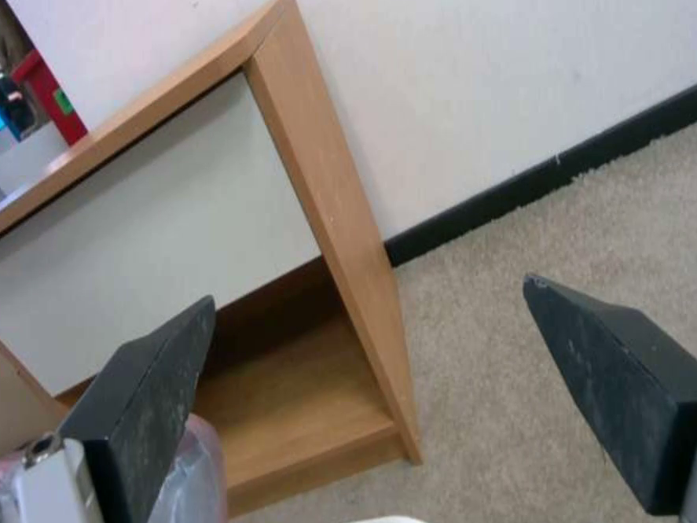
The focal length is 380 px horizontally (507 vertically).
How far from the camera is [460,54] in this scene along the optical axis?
61.9 centimetres

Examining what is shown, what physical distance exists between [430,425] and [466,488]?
0.283ft

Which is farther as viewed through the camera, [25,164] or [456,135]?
[25,164]

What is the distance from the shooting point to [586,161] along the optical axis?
70.4cm

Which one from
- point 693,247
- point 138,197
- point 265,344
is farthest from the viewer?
point 265,344

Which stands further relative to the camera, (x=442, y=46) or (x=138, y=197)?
(x=442, y=46)

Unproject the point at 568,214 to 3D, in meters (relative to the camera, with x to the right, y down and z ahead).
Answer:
(0.389, -0.063, 0.678)

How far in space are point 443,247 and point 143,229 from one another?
56.3 centimetres

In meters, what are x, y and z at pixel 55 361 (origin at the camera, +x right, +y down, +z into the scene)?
(-0.354, 0.091, 0.449)

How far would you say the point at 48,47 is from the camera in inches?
23.34

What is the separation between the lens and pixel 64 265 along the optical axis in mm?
387

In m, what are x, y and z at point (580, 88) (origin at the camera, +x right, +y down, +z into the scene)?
(0.392, -0.220, 0.647)

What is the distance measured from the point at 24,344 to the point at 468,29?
2.264ft

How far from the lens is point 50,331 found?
16.85 inches

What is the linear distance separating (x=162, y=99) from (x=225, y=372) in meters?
0.493

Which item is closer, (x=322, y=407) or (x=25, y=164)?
(x=322, y=407)

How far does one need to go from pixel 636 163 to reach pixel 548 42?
242 millimetres

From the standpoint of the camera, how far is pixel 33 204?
1.094 ft

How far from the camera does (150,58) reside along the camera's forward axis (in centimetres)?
60.6

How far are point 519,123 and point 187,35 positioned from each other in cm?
56.6

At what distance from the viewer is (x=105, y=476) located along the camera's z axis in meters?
0.071

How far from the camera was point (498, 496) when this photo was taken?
0.455 m

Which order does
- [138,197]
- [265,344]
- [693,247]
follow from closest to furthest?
[138,197] < [693,247] < [265,344]
